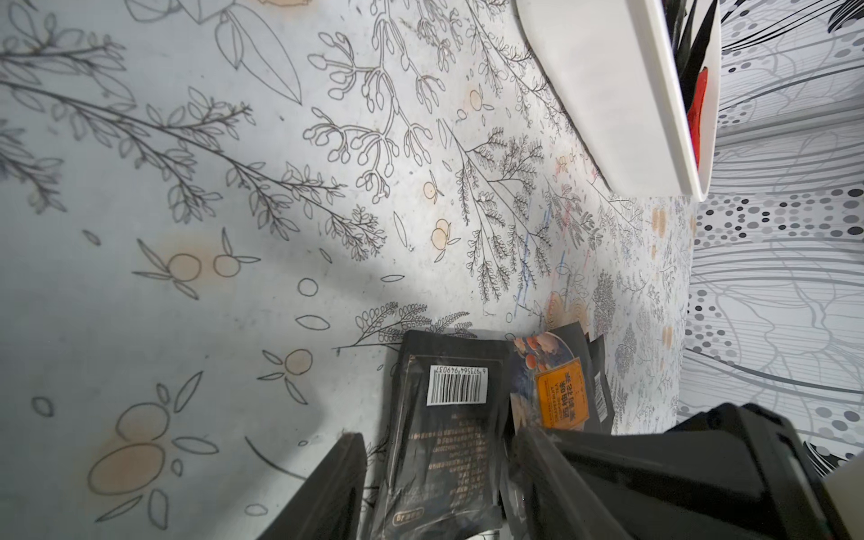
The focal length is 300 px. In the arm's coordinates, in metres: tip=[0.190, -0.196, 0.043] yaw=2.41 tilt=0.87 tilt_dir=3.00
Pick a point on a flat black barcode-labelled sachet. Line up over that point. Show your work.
Flat black barcode-labelled sachet: pixel (449, 449)
Where the gripper would land: (376, 407)
Offset right in the picture ≈ 0.033 m
Offset up in the picture ≈ -0.026 m
Picture right, in the arm's axes = (cos(yaw), sin(yaw)) = (cos(2.41), sin(2.41)) = (-0.744, 0.668)
Picture up, in the arm's axes = (-sin(yaw), cos(yaw)) = (-0.668, -0.744)
Move = offset right · picture right + offset up · picture up = 0.033 · (-0.744, 0.668) + (-0.026) · (-0.668, -0.744) = (-0.007, 0.041) m
Target = tip + move = (0.190, -0.196) + (-0.007, 0.041) = (0.183, -0.155) m
Length of the move = √((-0.007)² + 0.041²) = 0.042 m
Lined up before moving (within 0.02 m)? 0.042 ≥ 0.02, so no
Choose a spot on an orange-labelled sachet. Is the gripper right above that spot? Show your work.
Orange-labelled sachet: pixel (559, 398)
Where the gripper would land: (376, 407)
Offset right in the picture ≈ 0.113 m
Offset up in the picture ≈ -0.023 m (measured parallel to the ground, though from here the point appears above the landing spot)
Picture right, in the arm's axes = (cos(yaw), sin(yaw)) = (cos(2.41), sin(2.41)) = (-0.744, 0.668)
Picture up, in the arm's axes = (-sin(yaw), cos(yaw)) = (-0.668, -0.744)
Move = offset right · picture right + offset up · picture up = 0.113 · (-0.744, 0.668) + (-0.023) · (-0.668, -0.744) = (-0.069, 0.093) m
Target = tip + move = (0.190, -0.196) + (-0.069, 0.093) = (0.121, -0.103) m
Length of the move = √((-0.069)² + 0.093²) = 0.116 m
Lined up (within 0.02 m)? 0.116 ≥ 0.02, so no
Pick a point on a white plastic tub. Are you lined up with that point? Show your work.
White plastic tub: pixel (622, 93)
Where the gripper would land: (376, 407)
Offset right in the picture ≈ 0.138 m
Offset up in the picture ≈ 0.146 m
Picture right, in the arm's axes = (cos(yaw), sin(yaw)) = (cos(2.41), sin(2.41)) = (-0.744, 0.668)
Picture up, in the arm's axes = (-sin(yaw), cos(yaw)) = (-0.668, -0.744)
Move = offset right · picture right + offset up · picture up = 0.138 · (-0.744, 0.668) + 0.146 · (-0.668, -0.744) = (-0.200, -0.016) m
Target = tip + move = (0.190, -0.196) + (-0.200, -0.016) = (-0.010, -0.212) m
Length of the move = √((-0.200)² + (-0.016)²) = 0.201 m
Lined up (within 0.02 m)? 0.201 ≥ 0.02, so no
